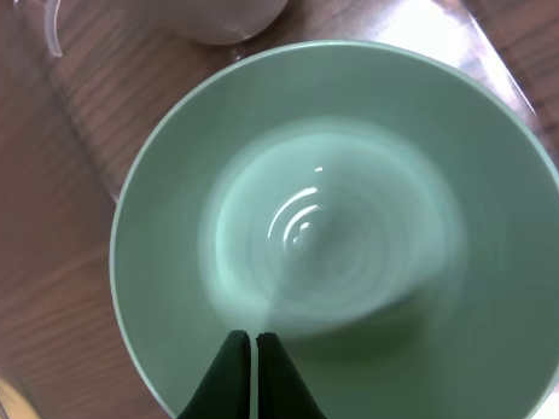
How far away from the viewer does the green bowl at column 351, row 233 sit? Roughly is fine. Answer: around 15 centimetres
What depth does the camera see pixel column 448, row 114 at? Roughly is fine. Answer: around 11 centimetres
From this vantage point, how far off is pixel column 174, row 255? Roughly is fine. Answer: around 14 centimetres
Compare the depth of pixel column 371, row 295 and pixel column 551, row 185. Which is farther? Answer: pixel column 371, row 295
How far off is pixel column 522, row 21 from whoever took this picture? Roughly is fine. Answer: around 14 centimetres
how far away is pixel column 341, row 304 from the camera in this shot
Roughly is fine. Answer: around 15 centimetres
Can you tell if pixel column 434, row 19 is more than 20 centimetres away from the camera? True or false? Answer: false
